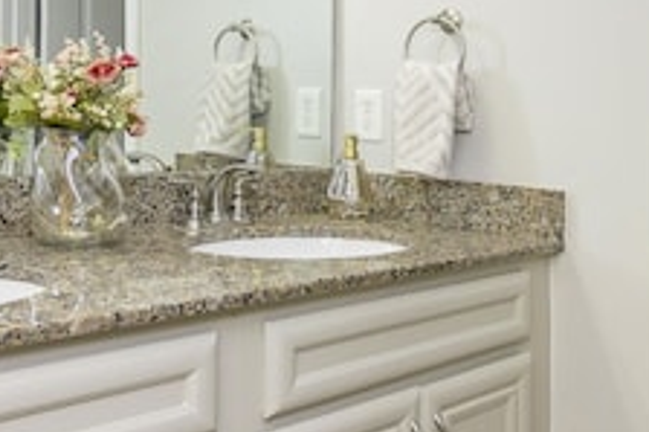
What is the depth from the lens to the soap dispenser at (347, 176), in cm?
197.4
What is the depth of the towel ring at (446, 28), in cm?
192.5
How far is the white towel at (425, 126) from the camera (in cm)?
185.2
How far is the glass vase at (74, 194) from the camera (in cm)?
151.1
